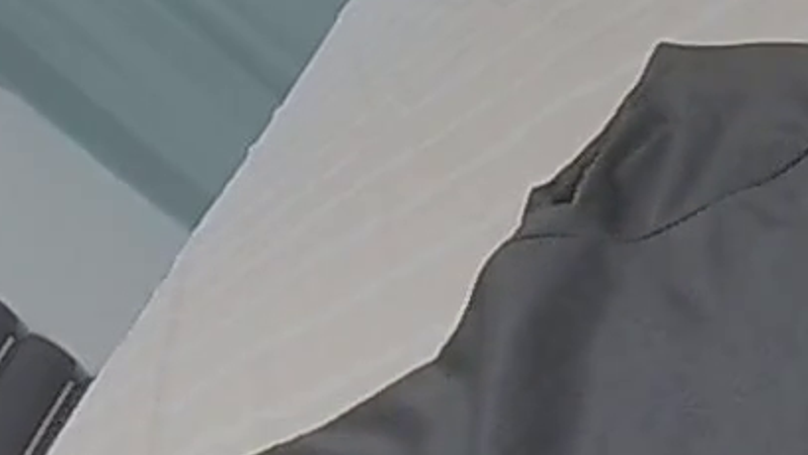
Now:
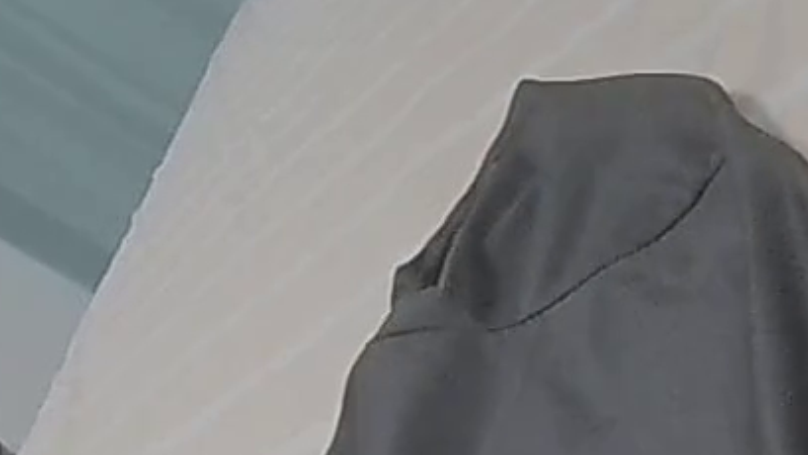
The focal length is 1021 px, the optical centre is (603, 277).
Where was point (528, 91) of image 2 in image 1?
[666, 53]
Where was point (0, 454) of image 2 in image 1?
[77, 366]
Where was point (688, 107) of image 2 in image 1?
out of view
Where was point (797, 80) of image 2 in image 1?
out of view
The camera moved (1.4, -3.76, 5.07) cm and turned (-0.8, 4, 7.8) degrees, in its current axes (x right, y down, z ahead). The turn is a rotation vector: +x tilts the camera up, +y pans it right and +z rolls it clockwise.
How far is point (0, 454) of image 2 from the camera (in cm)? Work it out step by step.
In image 1: (77, 366)
Lens distortion: too large to triangulate
Depth by eye: about 222.8 cm
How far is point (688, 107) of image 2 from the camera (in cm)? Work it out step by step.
In image 1: out of view, so can't triangulate
Depth by eye: about 34.5 cm
